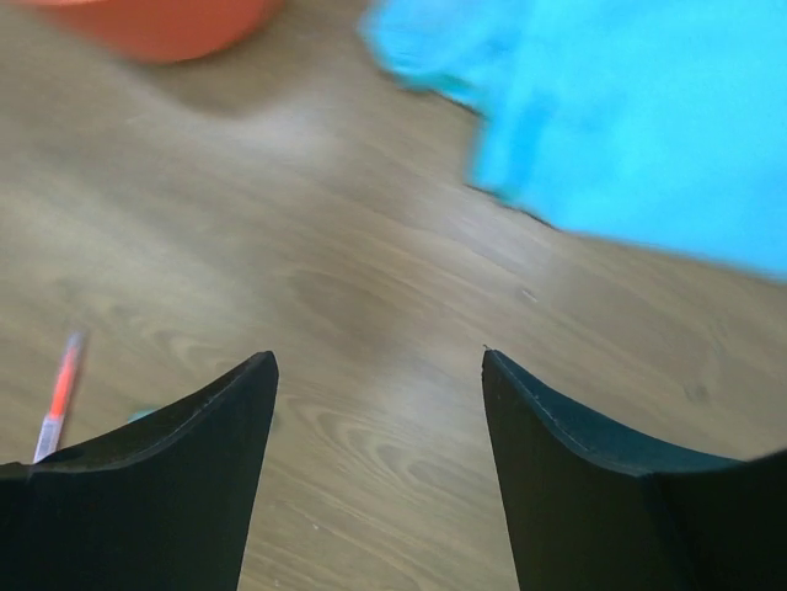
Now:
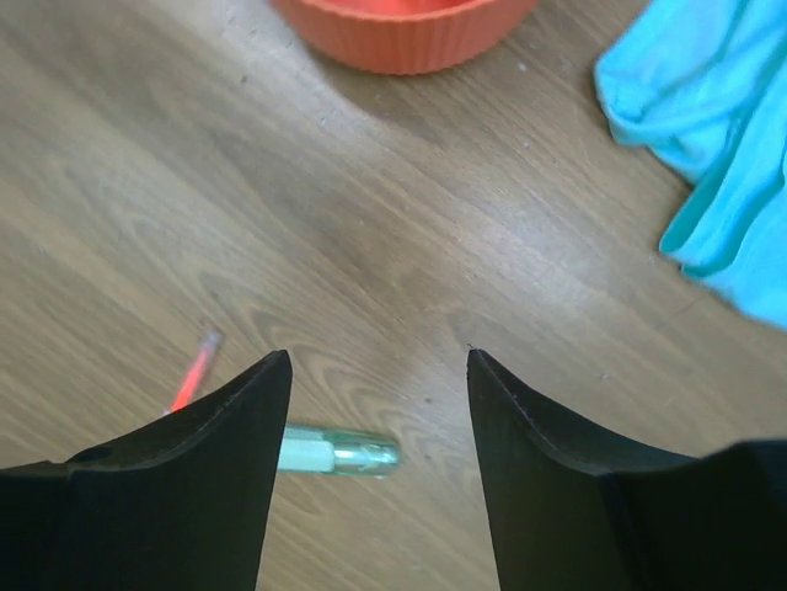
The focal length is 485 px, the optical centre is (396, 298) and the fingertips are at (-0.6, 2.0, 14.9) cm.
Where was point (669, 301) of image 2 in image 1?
[493, 228]
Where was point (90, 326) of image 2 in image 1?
out of view
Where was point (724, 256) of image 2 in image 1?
[522, 176]
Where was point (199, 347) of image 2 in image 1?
[63, 351]
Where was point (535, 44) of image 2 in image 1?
[310, 15]
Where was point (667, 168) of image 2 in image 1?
[457, 105]
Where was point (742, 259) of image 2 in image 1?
[538, 175]
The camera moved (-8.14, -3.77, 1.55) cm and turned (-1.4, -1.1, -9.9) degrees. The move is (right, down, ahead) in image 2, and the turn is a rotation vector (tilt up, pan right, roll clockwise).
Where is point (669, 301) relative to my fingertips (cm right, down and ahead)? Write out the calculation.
In image 1: (493, 228)
Lens distortion: small
With the camera's turn undone = (493, 228) rotated by (1.4, 1.1, 9.9) degrees = (515, 234)
Parallax in x = 515 − 669 = -154 px
Pixels from centre = 515 − 396 = 119 px
Depth = (focal length × move right − pixels from centre × move ahead) ÷ parallax = (485 × (-8.14) − 119 × 1.55) ÷ (-154) = (-3947.9 − 184.45) ÷ (-154) = -4132.35 ÷ (-154) = 26.8 cm
Right of the camera ≈ 15.3 cm
Down from the camera ≈ 0.2 cm
From the fingertips = (right, down, depth) − fingertips = (15.3, 0.2, 26.8) − (-0.6, 2.0, 14.9) = (15.9, -1.8, 11.9) cm
Between the fingers? no
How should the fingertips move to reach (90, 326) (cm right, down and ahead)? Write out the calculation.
In image 1: out of view, so can't triangulate
Estimated depth ≈ 27.4 cm
Right of the camera ≈ -17.6 cm
Down from the camera ≈ 1.7 cm
From the fingertips = (right, down, depth) − fingertips = (-17.6, 1.7, 27.4) − (-0.6, 2.0, 14.9) = (-17.0, -0.3, 12.5) cm
Between the fingers? no
